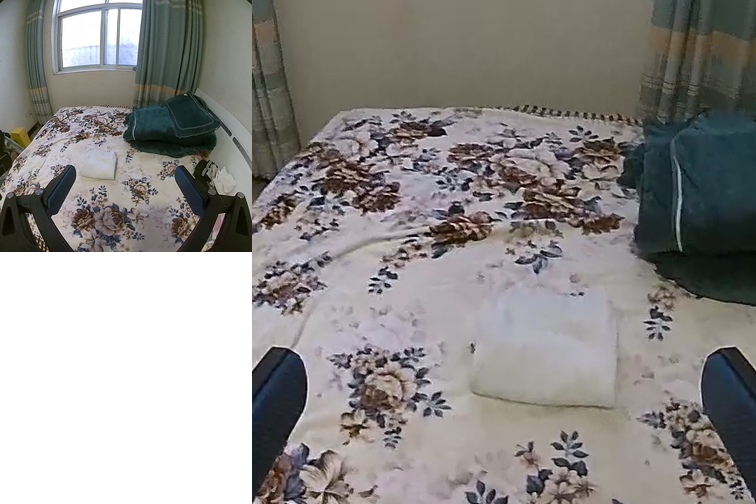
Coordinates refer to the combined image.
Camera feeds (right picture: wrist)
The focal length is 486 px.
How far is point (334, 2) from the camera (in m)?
1.609
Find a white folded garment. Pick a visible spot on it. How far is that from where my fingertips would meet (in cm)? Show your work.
Where the fingertips would meet: pixel (498, 331), depth: about 13.1 cm
White folded garment: pixel (547, 345), depth: about 76.2 cm
Forward = object depth - fingertip depth = 76.2 - 13.1 = 63.1 cm
Right of the fingertips: about 7.8 cm
Down from the fingertips: about 19.2 cm
Distance = sqrt(forward^2 + right^2 + down^2) = sqrt(63.1^2 + 7.8^2 + 19.2^2) = 66.4 cm
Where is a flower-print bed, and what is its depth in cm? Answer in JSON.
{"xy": [419, 241], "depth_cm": 99.6}
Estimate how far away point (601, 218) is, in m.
1.067
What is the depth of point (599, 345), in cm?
75.8
